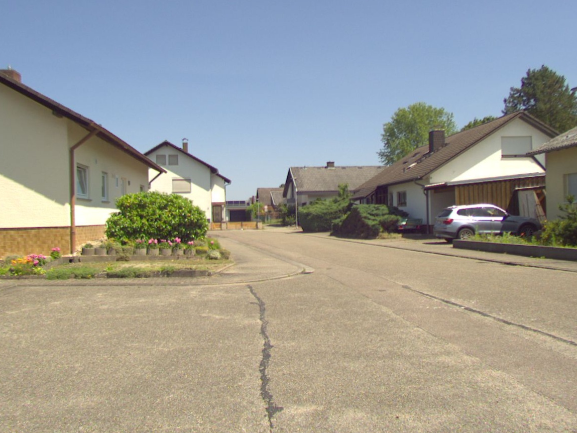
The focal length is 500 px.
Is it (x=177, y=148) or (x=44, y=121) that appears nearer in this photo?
(x=44, y=121)

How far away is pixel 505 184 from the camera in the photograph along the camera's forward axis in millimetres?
26000

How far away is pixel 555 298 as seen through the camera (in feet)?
28.4

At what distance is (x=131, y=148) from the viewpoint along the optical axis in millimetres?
19475

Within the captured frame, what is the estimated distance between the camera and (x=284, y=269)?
47.1ft

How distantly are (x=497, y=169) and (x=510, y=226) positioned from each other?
25.6 feet

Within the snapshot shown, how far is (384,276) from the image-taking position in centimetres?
1231

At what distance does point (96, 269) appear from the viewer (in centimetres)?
1248

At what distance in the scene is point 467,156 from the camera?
29.2 metres

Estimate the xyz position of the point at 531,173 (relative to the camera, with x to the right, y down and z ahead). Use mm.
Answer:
(14043, -2416, 29570)

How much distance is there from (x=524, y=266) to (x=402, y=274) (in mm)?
3770

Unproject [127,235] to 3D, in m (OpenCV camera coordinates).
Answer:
(-5.18, 0.61, 15.96)

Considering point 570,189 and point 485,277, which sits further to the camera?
point 570,189

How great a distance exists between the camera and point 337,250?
20995mm

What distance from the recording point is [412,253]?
19.3 m

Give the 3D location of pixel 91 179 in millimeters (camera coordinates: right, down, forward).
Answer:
(-6986, -1266, 17434)

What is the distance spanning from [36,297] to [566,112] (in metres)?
56.5

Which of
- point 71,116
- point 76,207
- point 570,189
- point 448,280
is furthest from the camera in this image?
point 570,189

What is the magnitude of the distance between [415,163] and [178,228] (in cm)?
2349

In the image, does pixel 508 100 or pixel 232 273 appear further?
pixel 508 100

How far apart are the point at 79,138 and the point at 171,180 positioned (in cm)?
3796

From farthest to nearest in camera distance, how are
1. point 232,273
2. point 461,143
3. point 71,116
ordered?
point 461,143, point 71,116, point 232,273

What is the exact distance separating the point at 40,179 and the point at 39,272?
3900mm
